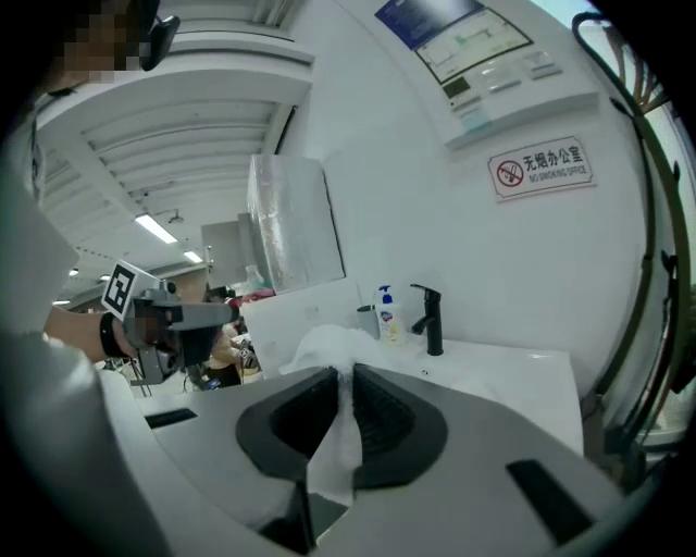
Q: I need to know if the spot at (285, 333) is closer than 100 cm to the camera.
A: Yep
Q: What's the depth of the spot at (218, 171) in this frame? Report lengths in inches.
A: Approx. 59.4 in
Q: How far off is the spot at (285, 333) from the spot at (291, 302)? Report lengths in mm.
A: Approx. 120 mm
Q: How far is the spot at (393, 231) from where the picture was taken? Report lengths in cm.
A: Approx. 57.1 cm
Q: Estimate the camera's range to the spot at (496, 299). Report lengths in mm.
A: Approx. 344 mm
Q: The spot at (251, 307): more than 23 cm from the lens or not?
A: Yep
